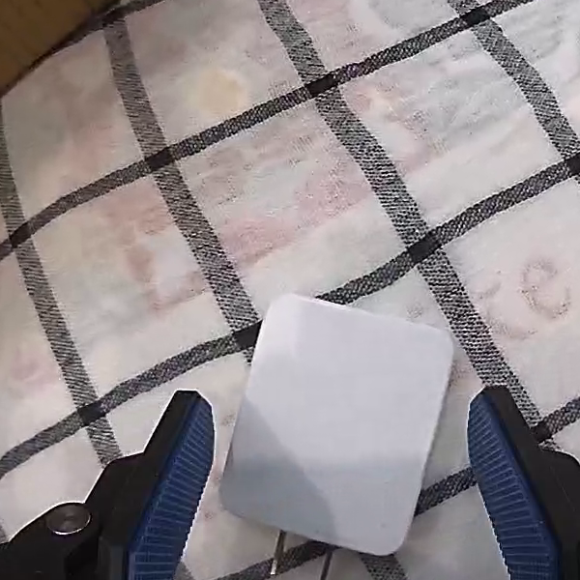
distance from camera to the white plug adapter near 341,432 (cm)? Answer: About 12.8 cm.
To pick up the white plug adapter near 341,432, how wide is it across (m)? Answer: About 0.044 m.
